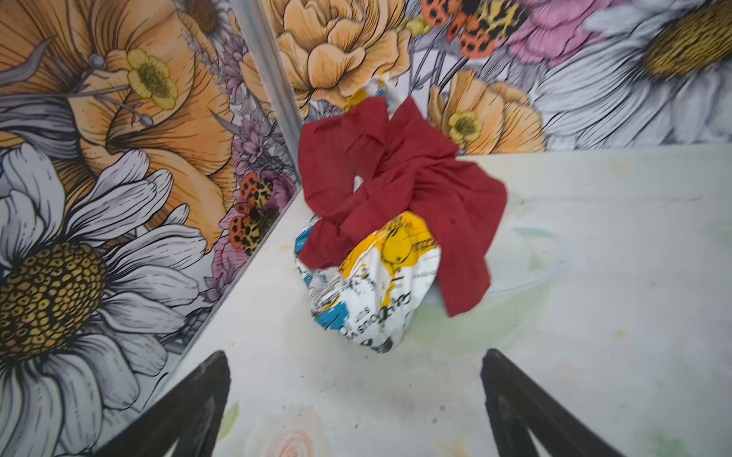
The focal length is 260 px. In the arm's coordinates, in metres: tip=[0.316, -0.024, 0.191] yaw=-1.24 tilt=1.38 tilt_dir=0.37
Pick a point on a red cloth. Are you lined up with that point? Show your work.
Red cloth: at (397, 153)
Spot straight below the gripper: below the image
Gap right in the image ≈ 0.053 m
Gap up in the image ≈ 0.353 m
Image right, in the arm's axes = (cos(yaw), sin(yaw)) = (cos(-1.24), sin(-1.24)) = (0.325, -0.946)
Image up, in the arm's axes = (-sin(yaw), cos(yaw)) = (0.946, 0.325)
Move = gap right × image right + gap up × image up = 0.053 × (0.325, -0.946) + 0.353 × (0.946, 0.325) = (0.351, 0.065) m
New position = tip + move = (0.316, -0.024) + (0.351, 0.065) = (0.667, 0.041) m
Distance to move = √(0.351² + 0.065²) = 0.357 m
Lined up (within 0.02 m)? 0.357 ≥ 0.02, so no
